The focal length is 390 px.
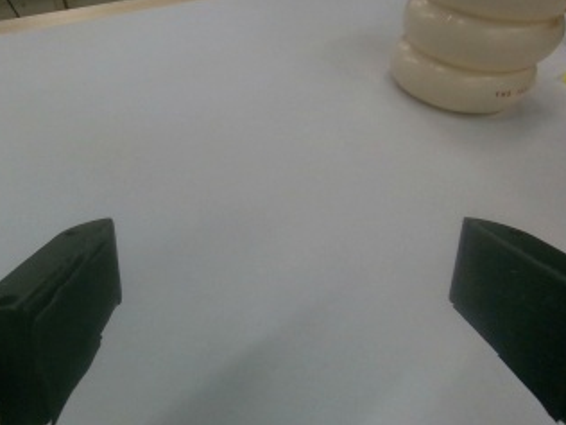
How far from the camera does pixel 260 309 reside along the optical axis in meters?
0.164

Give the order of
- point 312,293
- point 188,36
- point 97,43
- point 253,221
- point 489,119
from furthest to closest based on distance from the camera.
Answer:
point 188,36 > point 97,43 > point 489,119 > point 253,221 > point 312,293

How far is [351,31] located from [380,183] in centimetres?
22.5

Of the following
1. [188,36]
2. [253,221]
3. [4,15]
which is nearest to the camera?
[253,221]

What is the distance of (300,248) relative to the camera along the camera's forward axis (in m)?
0.190

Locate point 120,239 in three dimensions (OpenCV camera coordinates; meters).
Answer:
(-0.078, 0.013, 0.180)

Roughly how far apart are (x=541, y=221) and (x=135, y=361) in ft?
0.712

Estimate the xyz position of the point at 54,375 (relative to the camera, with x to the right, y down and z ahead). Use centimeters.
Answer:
(-3.9, 2.8, 6.2)

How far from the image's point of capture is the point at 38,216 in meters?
0.184

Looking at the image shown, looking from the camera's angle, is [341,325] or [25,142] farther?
[25,142]

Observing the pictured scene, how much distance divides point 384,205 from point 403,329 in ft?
0.239

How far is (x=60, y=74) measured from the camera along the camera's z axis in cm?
28.0

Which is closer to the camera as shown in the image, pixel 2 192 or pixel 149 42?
pixel 2 192

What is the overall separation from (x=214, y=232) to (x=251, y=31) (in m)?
0.253

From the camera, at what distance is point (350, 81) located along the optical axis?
12.34 inches

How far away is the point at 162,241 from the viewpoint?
182 mm

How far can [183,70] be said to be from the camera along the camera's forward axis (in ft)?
0.988

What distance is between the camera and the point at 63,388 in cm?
6.5

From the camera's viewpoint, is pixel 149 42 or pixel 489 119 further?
pixel 149 42

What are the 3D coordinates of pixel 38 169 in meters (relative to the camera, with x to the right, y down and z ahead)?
(-0.139, -0.024, 0.206)

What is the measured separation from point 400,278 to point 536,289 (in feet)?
0.363

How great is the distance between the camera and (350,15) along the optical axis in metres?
0.418
